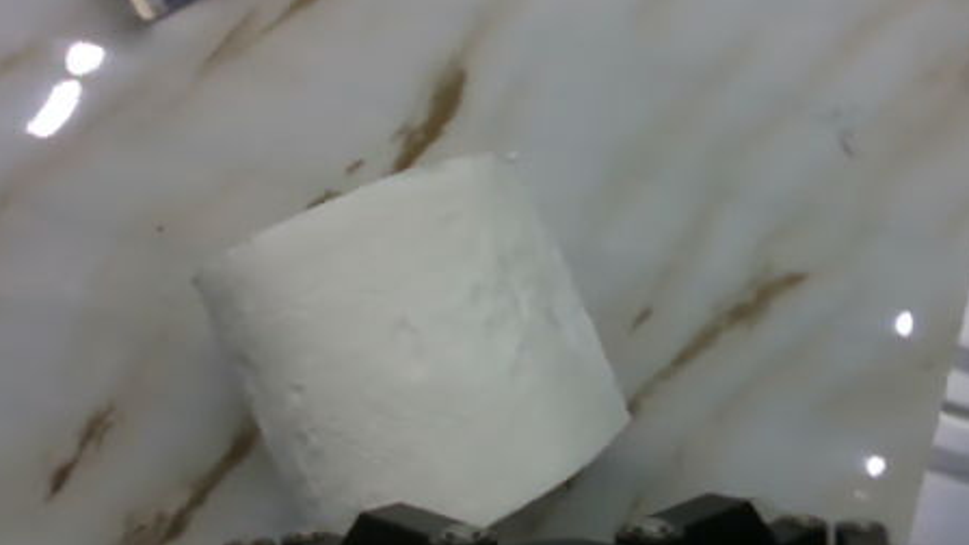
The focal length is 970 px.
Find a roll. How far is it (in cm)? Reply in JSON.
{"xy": [401, 323], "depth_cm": 28.7}
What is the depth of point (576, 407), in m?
0.312
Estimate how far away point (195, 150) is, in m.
0.388
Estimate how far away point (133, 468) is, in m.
0.384
